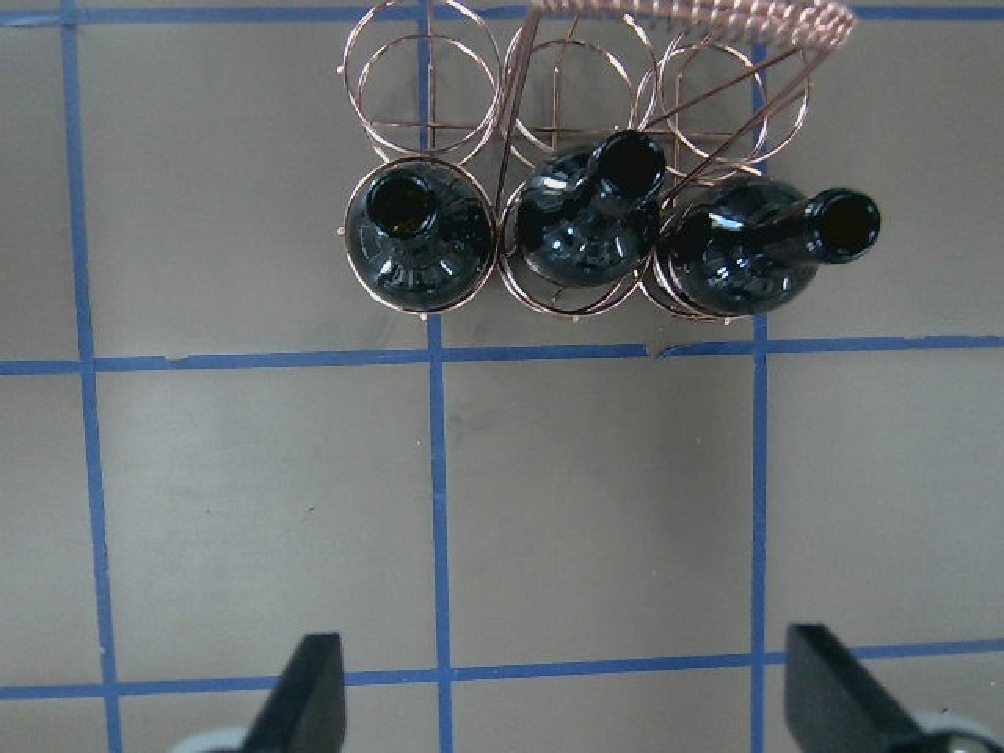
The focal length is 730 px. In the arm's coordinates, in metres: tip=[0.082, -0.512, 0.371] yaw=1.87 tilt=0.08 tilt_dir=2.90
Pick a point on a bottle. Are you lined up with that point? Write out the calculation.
Bottle: at (744, 250)
Spot straight below the gripper: (503, 445)
Gap right in the picture ~ 0.111 m
Gap up in the picture ~ 0.113 m
Picture right, in the arm's axes = (cos(yaw), sin(yaw)) = (cos(1.87), sin(1.87)) = (-0.295, 0.956)
Picture up, in the arm's axes = (-sin(yaw), cos(yaw)) = (-0.956, -0.295)
Move = gap right * picture right + gap up * picture up = 0.111 * (-0.295, 0.956) + 0.113 * (-0.956, -0.295) = (-0.141, 0.073) m
New position = tip + move = (0.082, -0.512) + (-0.141, 0.073) = (-0.059, -0.439) m
Distance to move = sqrt((-0.141)**2 + 0.073**2) = 0.159 m
Lined up (within 0.02 m)? 0.159 >= 0.02, so no
